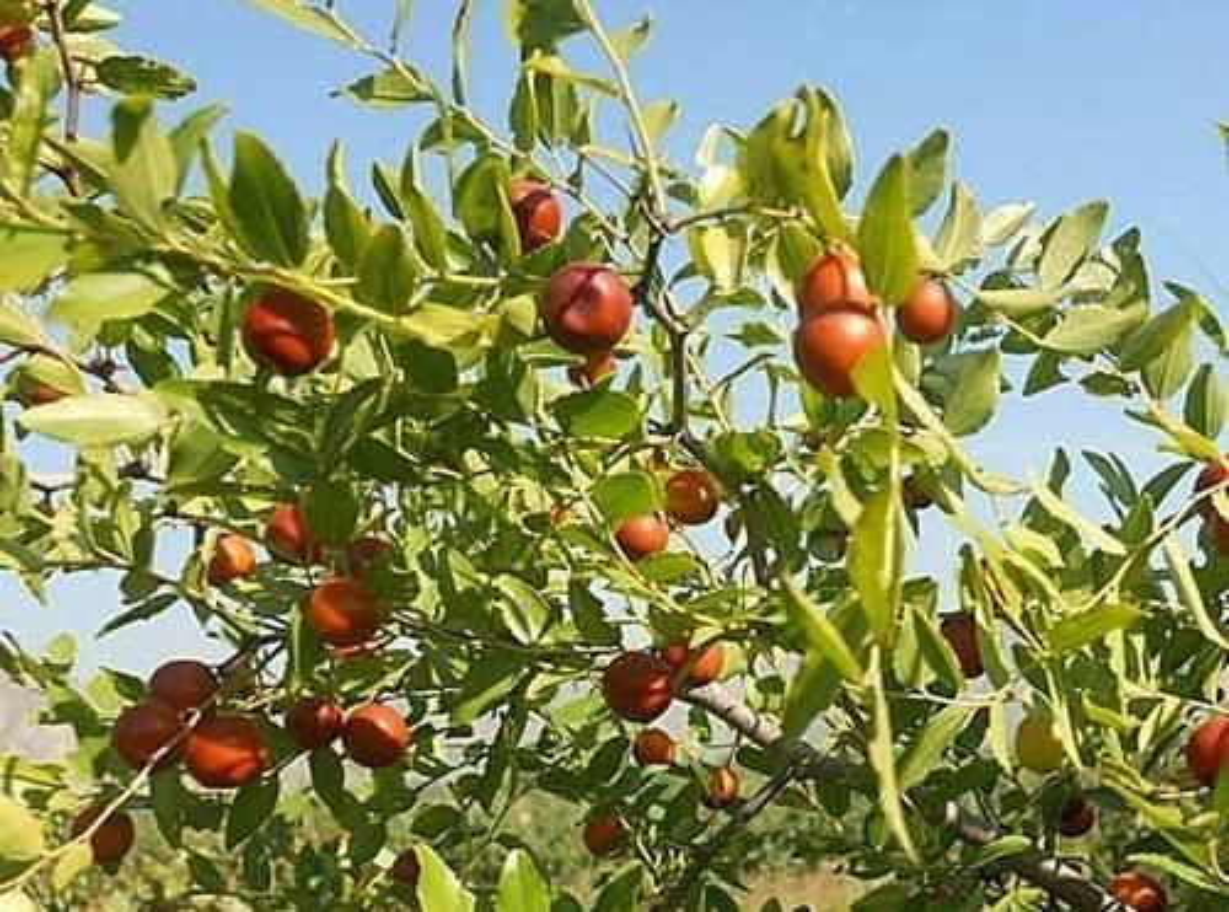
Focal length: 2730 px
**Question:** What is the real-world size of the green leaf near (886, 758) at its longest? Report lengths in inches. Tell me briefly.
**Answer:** A ruler laid along the green leaf near (886, 758) would read about 1.9 inches.

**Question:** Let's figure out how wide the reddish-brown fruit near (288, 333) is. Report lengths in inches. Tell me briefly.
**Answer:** In reality, the reddish-brown fruit near (288, 333) is 1.1 inches wide.

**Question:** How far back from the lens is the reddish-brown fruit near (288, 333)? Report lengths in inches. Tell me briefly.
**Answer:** The reddish-brown fruit near (288, 333) is at a depth of 32.0 inches.

